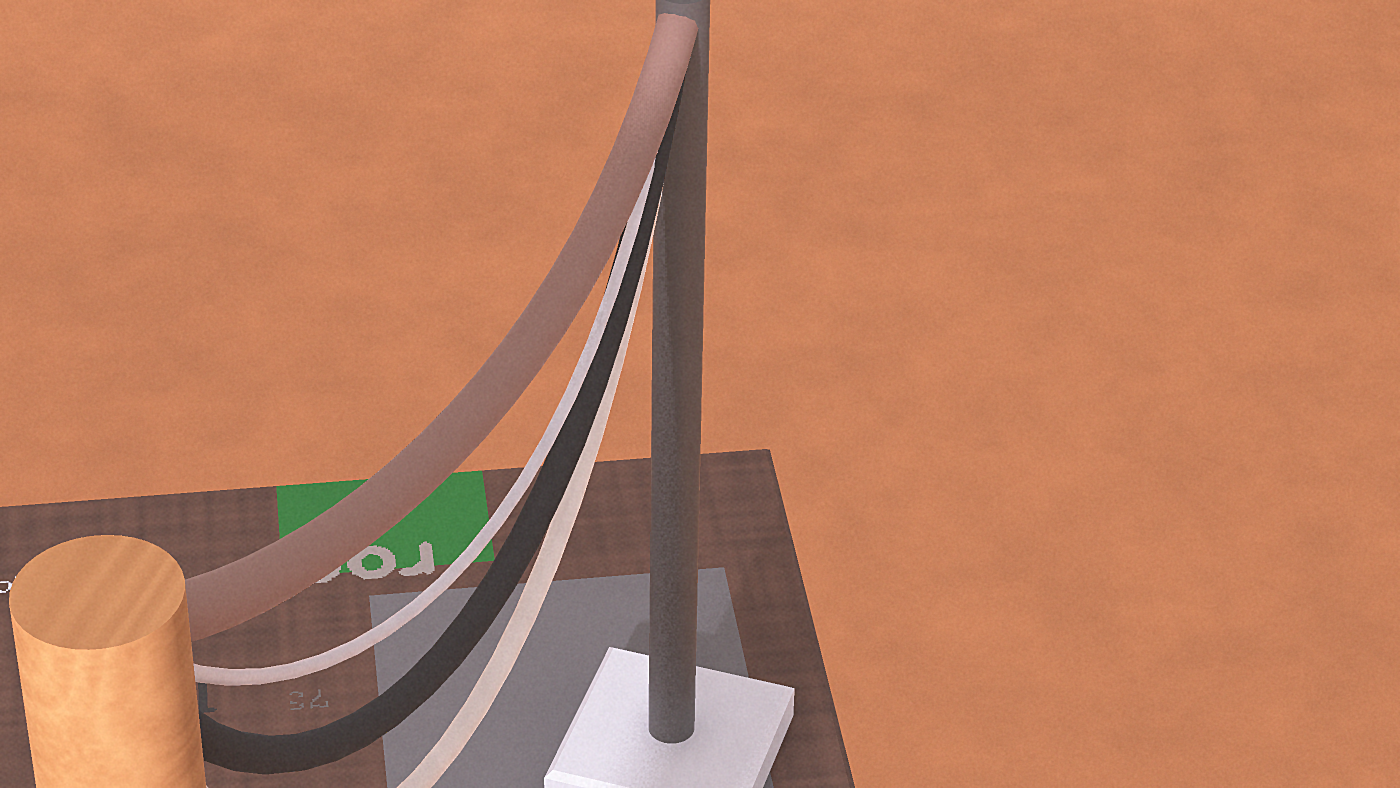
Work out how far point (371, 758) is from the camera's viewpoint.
About 0.97 m.

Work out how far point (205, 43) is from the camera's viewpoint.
About 2.46 m.

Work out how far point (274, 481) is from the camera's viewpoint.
About 2.05 m.

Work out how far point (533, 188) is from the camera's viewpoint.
About 2.31 m.

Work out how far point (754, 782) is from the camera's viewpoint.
About 0.95 m.

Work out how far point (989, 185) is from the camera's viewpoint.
About 2.32 m.

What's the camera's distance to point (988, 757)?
About 1.87 m.

